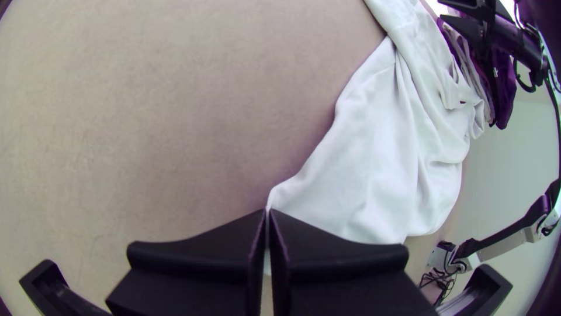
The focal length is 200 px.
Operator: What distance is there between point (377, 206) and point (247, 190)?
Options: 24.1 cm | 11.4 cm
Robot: 11.4 cm
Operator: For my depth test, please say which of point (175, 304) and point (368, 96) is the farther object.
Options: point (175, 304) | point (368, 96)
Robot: point (368, 96)
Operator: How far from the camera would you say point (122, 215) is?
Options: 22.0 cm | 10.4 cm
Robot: 10.4 cm
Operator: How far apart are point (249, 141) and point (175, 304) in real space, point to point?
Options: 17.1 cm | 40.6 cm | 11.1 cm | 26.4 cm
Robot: 11.1 cm
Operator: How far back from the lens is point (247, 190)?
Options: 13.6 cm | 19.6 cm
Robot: 13.6 cm
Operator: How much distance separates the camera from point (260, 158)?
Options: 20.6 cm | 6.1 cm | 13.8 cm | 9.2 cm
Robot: 13.8 cm
